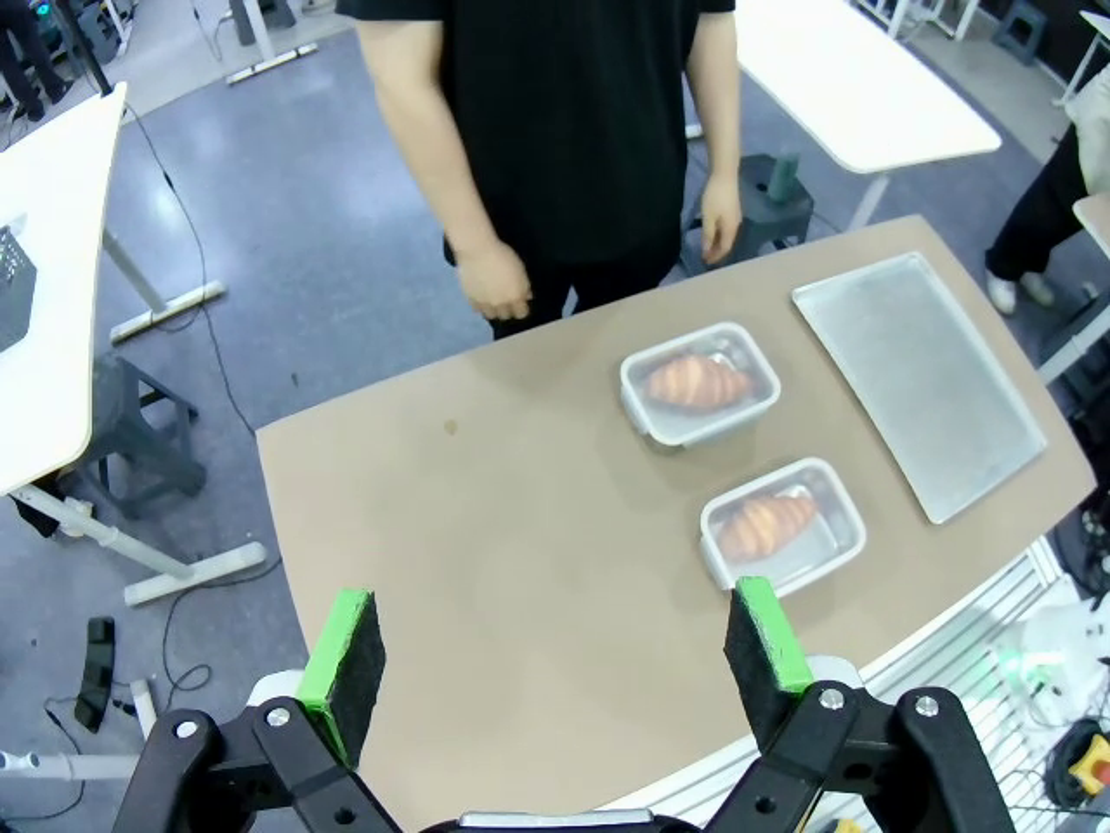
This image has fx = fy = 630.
the croissant at <696, 382> grasp width:
0.07 metres
the croissant at <696, 382> max extent:
0.14 metres
the croissant at <696, 382> z-depth:
0.83 metres
